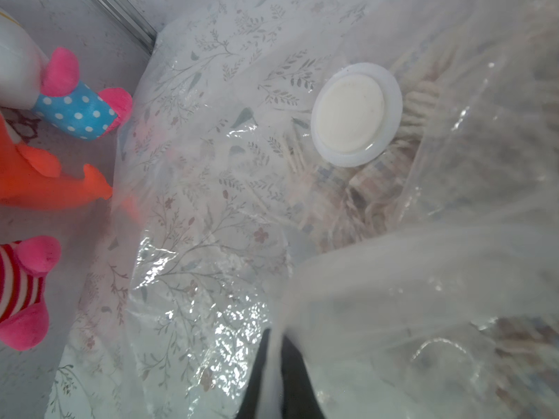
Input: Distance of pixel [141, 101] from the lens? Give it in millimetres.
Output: It's 390 millimetres away.
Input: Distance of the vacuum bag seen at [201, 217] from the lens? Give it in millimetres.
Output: It's 261 millimetres away.
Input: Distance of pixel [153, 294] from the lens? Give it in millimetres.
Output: It's 263 millimetres away.
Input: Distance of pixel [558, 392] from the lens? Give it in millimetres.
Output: It's 105 millimetres away.
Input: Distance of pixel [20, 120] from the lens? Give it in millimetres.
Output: It's 293 millimetres away.
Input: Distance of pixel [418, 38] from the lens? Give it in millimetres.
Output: It's 181 millimetres away.
